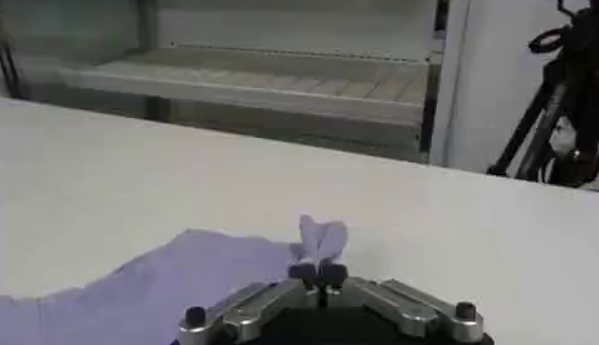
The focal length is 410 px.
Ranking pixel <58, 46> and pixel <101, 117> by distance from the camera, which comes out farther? pixel <58, 46>
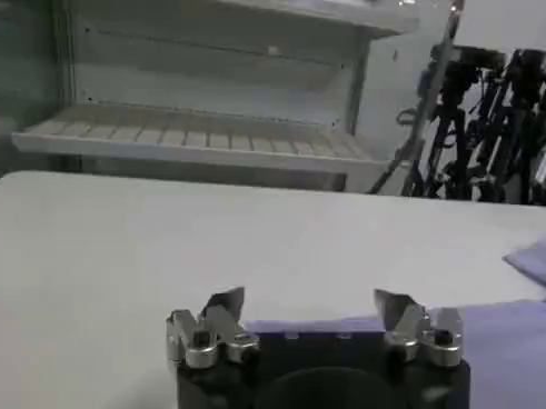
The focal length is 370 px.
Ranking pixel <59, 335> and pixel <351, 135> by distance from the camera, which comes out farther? pixel <351, 135>
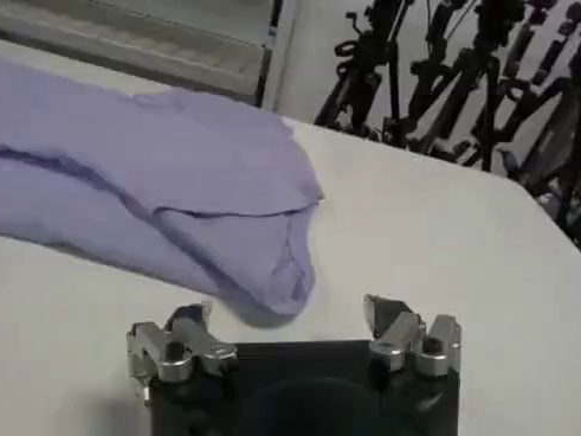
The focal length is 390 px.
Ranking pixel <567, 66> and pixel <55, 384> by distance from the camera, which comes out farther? pixel <567, 66>
